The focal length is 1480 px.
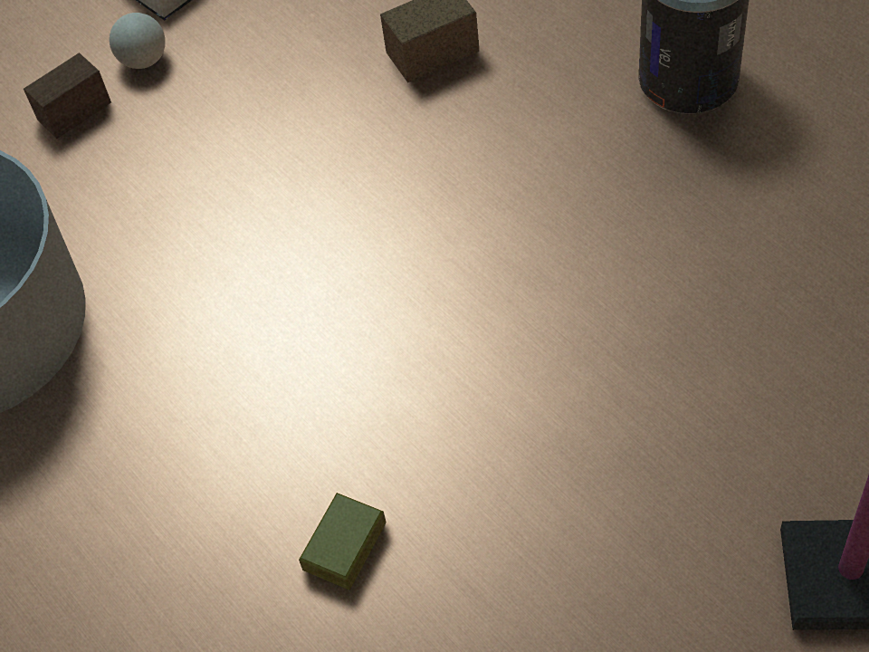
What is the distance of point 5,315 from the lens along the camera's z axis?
0.927 m

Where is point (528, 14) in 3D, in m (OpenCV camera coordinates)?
(0.073, -0.244, 1.156)

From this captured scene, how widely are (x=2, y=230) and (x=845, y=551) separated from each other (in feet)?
2.059

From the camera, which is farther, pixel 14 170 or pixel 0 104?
pixel 0 104

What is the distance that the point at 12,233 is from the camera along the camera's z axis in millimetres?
1070

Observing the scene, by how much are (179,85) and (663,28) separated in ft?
1.238

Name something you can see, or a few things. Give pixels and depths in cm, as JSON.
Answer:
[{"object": "box", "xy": [429, 35], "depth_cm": 109.9}, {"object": "ball", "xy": [137, 41], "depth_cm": 112.6}]

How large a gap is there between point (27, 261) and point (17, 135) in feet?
0.421

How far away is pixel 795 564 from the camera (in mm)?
864

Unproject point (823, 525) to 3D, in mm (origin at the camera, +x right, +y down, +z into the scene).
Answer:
(231, 119, 876)

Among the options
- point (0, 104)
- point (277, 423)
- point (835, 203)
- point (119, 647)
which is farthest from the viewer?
point (0, 104)

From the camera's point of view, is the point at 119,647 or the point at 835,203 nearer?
the point at 119,647

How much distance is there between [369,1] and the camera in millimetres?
1180

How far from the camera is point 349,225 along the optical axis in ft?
3.455

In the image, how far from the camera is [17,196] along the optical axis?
1027 millimetres

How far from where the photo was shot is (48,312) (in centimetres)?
96.6

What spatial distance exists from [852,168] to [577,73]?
0.217 m

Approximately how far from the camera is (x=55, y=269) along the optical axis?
3.169 feet
